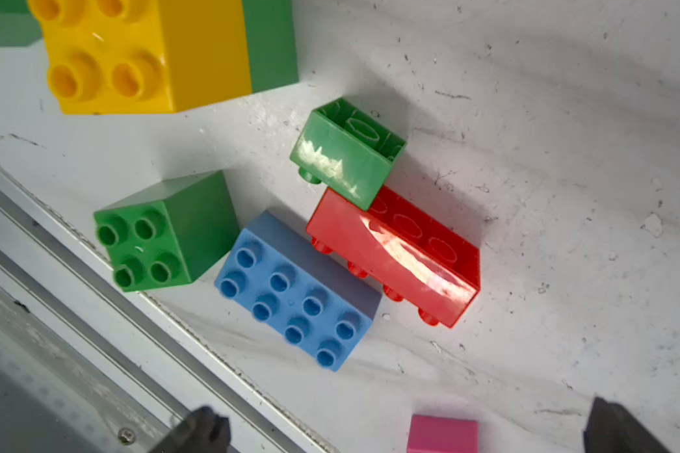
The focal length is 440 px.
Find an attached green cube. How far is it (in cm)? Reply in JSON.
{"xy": [345, 151], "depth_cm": 14.5}
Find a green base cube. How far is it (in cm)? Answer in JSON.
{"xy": [267, 5], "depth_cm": 14.7}
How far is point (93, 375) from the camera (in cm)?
23.4
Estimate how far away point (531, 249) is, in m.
0.178
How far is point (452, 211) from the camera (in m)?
0.179
